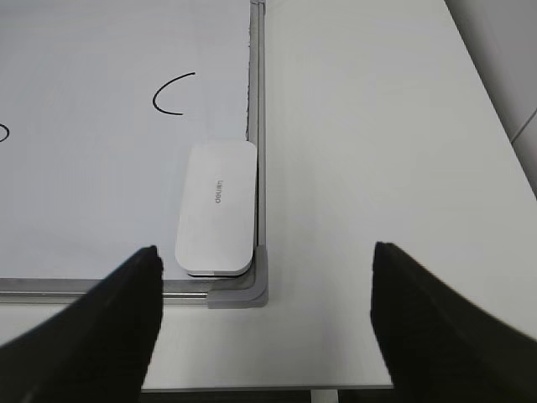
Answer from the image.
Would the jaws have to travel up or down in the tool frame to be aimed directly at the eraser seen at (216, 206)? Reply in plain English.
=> In gripper coordinates, the vertical direction toward the eraser seen at (216, 206) is down.
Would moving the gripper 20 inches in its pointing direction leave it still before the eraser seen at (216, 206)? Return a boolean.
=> false
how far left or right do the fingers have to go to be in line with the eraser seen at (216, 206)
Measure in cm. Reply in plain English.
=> To be in line with the eraser seen at (216, 206), the fingertips should slide 3.8 centimeters to the left.
